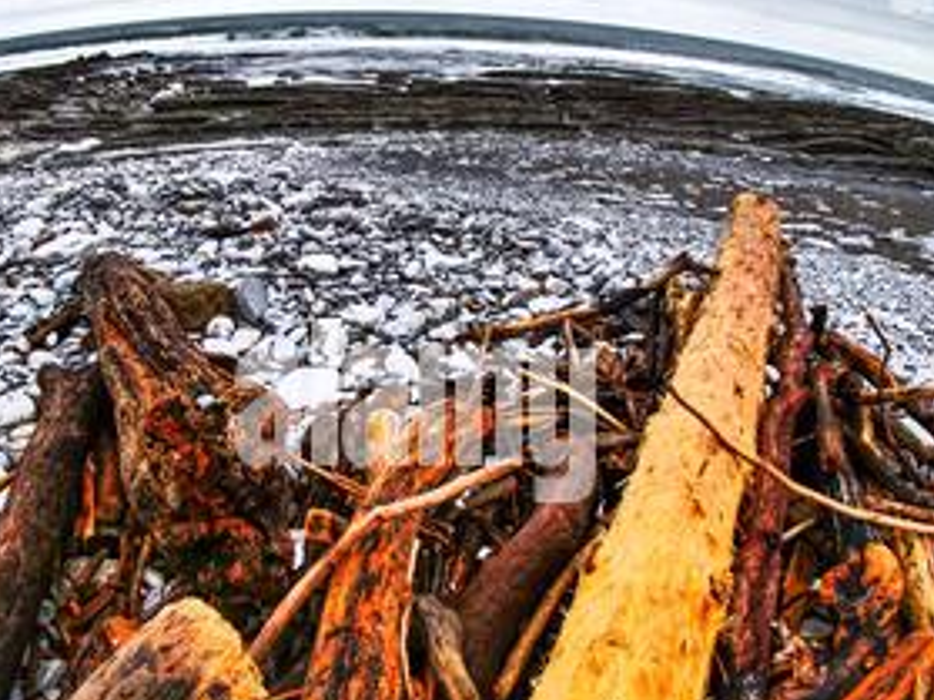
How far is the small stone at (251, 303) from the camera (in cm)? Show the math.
Edge pixels: (253, 276), (253, 324)
True size ~ 25.3 cm
Size in the image = 324 - 276 = 48 px
Focal length ~ 860 px
Distance from the camera = focal length * true size / size in the image = 860 * 25.3 / 48 = 453.3 cm
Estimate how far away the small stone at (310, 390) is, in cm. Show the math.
Edge pixels: (273, 388), (339, 388)
True size ~ 29.1 cm
Size in the image = 339 - 273 = 66 px
Distance from the camera = focal length * true size / size in the image = 860 * 29.1 / 66 = 379.2 cm
